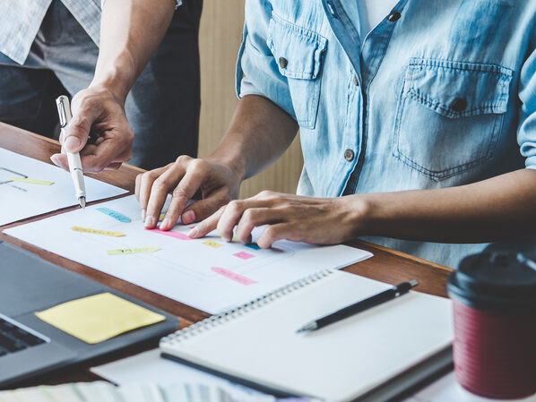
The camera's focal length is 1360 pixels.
Distance of the yellow sticky note near x=99, y=317 relative to the black pen near x=360, y=305?
Answer: Best guess: 7.6 inches.
the depth at the yellow sticky note near x=99, y=317?
Answer: Maybe 40.0 inches.
